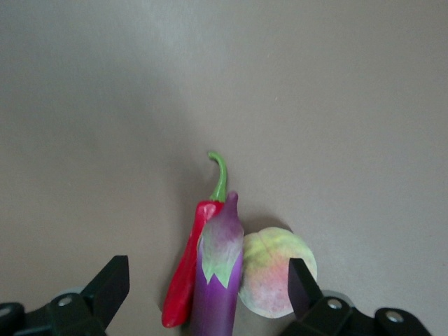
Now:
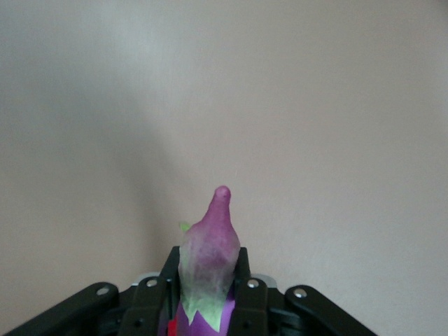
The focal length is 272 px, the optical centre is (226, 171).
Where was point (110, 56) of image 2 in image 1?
out of view
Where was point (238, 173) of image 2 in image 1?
[278, 100]
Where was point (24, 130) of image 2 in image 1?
[40, 32]
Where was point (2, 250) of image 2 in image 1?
[13, 165]
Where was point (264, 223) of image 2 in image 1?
[303, 160]
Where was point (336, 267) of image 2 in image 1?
[380, 217]
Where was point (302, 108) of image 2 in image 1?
[359, 30]
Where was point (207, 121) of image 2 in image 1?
[248, 36]
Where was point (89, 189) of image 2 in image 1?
[110, 105]
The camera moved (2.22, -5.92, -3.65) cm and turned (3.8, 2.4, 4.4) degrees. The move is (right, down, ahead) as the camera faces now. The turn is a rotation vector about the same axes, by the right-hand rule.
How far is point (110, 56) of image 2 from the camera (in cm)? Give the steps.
Same point in image 1: out of view, so can't triangulate
Estimated depth ≈ 31.0 cm
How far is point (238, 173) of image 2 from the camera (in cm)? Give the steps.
Same point in image 1: (278, 100)
Lens distortion: small
Corrected for the turn = (278, 100) rotated by (-3.8, -2.4, -4.4) degrees = (261, 116)
Disparity in y = 116 − 173 = -57 px
Pixels from centre = 116 − 171 = -55 px
Depth = (focal length × move down − pixels from centre × move ahead) ÷ disparity = (272 × (-5.92) − (-55) × (-3.65)) ÷ (-57) = (-1610.24 − 200.75) ÷ (-57) = -1810.99 ÷ (-57) = 31.8 cm
